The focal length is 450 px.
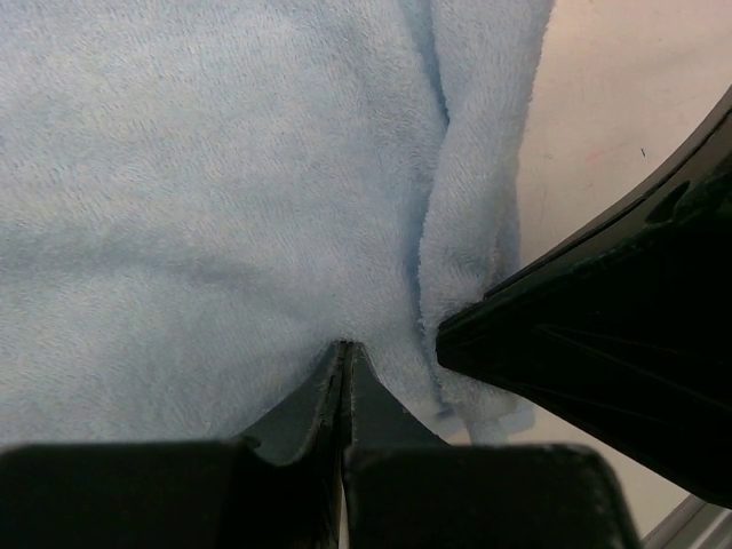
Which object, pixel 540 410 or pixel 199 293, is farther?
pixel 540 410

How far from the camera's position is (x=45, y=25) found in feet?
0.359

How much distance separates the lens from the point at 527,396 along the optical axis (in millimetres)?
126

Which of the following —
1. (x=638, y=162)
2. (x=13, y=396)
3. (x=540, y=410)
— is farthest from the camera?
(x=638, y=162)

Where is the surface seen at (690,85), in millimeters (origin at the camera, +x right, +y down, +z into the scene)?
(169, -103, 236)

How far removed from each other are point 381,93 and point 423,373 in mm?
95

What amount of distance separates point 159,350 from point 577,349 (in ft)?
0.357

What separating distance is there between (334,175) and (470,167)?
0.042 metres

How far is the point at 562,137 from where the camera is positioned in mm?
199

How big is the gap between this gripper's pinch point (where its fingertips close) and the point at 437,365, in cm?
3.1

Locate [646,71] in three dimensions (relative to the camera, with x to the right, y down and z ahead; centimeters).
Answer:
(13.9, -10.5, 22.4)

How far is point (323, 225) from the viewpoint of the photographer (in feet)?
0.458

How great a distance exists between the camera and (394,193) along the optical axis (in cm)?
14.8

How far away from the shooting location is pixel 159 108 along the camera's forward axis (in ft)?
0.395

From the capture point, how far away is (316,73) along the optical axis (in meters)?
0.138

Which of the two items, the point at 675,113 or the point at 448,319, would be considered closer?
the point at 448,319

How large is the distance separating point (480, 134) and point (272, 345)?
0.089m

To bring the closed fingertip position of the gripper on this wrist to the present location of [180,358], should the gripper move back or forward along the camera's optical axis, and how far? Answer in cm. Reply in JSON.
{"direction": "back", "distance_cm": 2.7}

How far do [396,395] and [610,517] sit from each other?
4.89 inches

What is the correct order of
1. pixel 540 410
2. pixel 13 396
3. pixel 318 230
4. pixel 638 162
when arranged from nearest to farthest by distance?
pixel 13 396 < pixel 318 230 < pixel 540 410 < pixel 638 162

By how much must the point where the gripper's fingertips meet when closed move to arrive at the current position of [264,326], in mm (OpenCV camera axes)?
(-24, -10, -15)

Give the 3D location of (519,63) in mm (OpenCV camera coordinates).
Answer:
(42, -61, 126)

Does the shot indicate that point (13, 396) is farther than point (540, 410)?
No

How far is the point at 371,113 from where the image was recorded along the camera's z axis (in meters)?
0.145

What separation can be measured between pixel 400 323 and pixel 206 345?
0.201 feet

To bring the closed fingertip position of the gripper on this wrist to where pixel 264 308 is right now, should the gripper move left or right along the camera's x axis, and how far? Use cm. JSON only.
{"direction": "left", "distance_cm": 2.4}

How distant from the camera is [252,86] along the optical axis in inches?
5.12
